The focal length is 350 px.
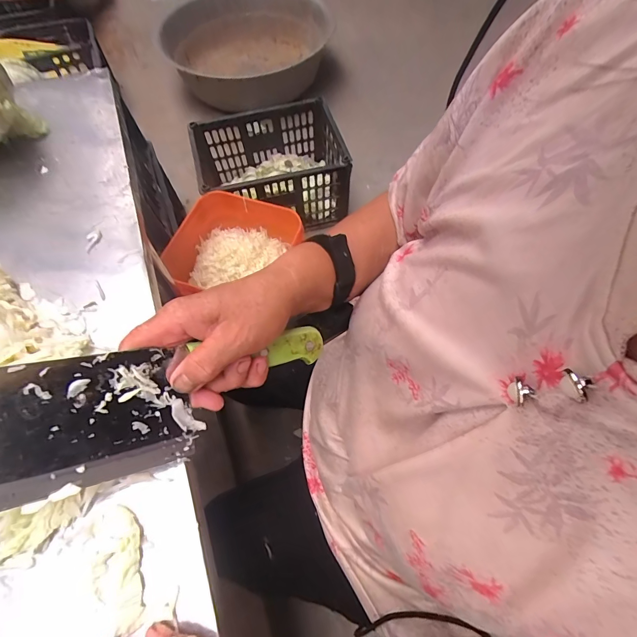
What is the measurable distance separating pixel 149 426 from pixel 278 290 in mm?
130

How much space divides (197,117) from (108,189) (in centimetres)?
168.0

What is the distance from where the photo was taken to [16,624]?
0.738 feet

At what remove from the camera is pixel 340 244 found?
0.312 m

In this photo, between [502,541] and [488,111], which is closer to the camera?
[502,541]

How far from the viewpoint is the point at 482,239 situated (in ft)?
0.678

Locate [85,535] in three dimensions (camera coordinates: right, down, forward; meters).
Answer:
(-0.161, 0.150, 0.246)

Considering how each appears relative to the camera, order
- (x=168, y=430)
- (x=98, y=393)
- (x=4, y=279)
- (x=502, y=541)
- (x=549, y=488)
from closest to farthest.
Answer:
(x=549, y=488), (x=502, y=541), (x=98, y=393), (x=168, y=430), (x=4, y=279)

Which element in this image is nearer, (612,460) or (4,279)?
(612,460)

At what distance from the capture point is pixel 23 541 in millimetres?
239

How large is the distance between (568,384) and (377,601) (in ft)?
1.166

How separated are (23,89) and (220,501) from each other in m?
0.627

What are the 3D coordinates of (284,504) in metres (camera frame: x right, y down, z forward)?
(-0.054, 0.295, 0.561)

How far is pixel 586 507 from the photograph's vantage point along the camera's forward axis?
0.155 metres

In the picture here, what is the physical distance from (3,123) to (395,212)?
0.439 meters

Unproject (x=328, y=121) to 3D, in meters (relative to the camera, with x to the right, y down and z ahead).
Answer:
(0.036, -0.680, 1.224)

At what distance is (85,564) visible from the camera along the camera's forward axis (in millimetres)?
238

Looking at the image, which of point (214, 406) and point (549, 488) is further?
point (214, 406)

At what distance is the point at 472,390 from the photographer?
0.663 feet

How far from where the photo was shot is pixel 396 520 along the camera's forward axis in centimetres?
26.1

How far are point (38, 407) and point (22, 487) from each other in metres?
0.049

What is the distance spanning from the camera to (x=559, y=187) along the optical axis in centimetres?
17.8

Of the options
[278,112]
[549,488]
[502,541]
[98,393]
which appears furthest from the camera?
[278,112]
